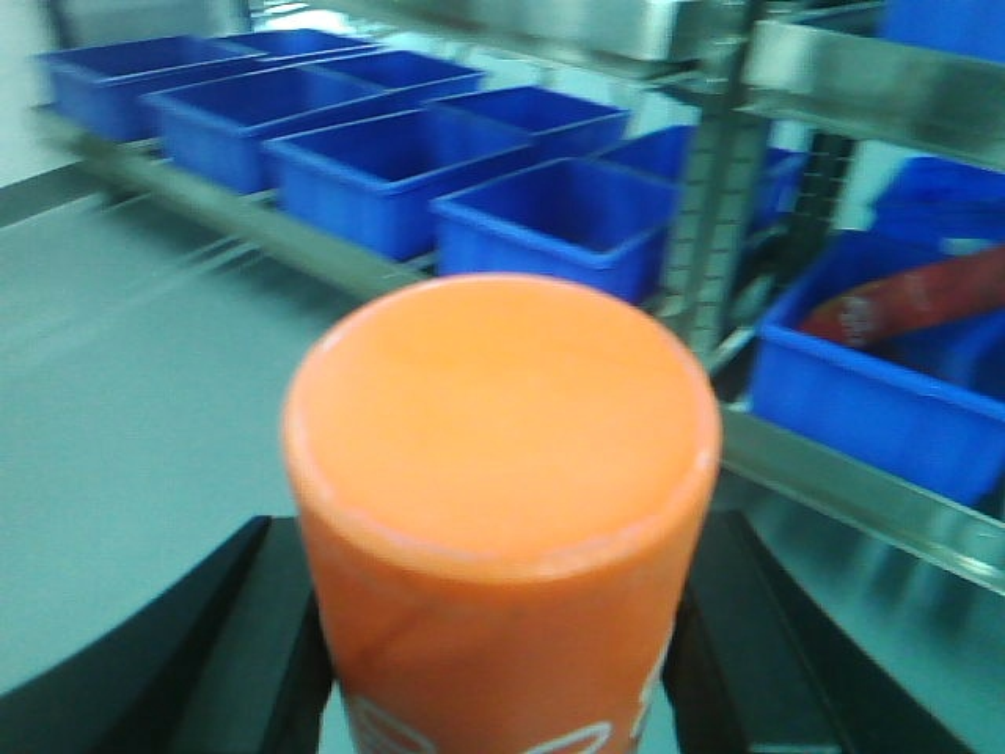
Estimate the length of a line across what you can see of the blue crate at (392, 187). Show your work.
Physical size: about 54.0 cm
Edges: (286, 210), (529, 159)
Size in pixels = sqrt((529 - 286)^2 + (210 - 159)^2) = 248 px
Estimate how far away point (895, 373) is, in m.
1.027
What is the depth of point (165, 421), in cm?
166.6
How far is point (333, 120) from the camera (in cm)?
184.4
